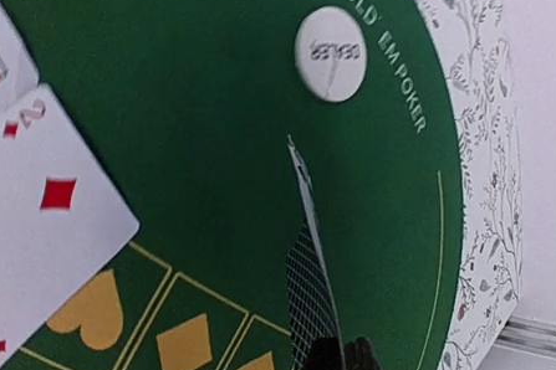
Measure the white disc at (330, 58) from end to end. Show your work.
Actual span ≈ 4.7 cm
Edge pixels: (330, 6), (330, 101)
Apparent span = 101 - 6 = 95 px
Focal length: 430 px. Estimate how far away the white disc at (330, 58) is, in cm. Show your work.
Distance from the camera = focal length * actual span / apparent span = 430 * 4.7 / 95 = 21.3 cm
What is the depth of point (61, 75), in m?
0.116
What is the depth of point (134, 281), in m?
0.135
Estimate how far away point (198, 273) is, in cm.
15.5
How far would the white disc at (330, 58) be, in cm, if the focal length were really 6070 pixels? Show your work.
Distance from the camera = focal length * actual span / apparent span = 6070 * 4.7 / 95 = 300.3 cm
